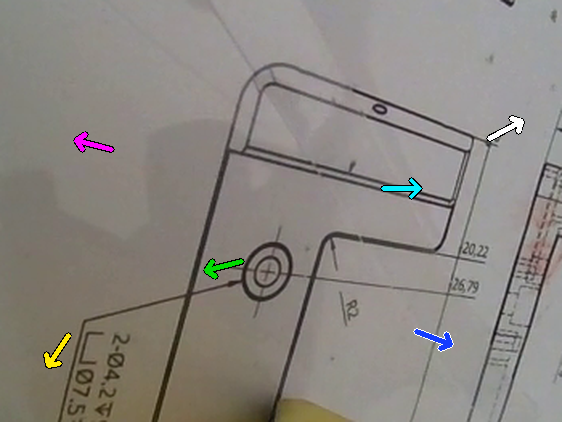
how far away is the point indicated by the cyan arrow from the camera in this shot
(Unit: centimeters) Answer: approximately 9.8 centimeters
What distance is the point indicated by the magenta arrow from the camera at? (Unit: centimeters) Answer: approximately 6.5 centimeters
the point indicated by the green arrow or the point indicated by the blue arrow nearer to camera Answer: the point indicated by the green arrow
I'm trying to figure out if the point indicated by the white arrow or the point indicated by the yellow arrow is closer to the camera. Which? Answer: the point indicated by the yellow arrow
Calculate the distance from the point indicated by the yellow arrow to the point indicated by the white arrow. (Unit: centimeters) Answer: approximately 8.4 centimeters
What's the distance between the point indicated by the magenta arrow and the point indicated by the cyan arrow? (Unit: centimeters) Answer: approximately 5.4 centimeters
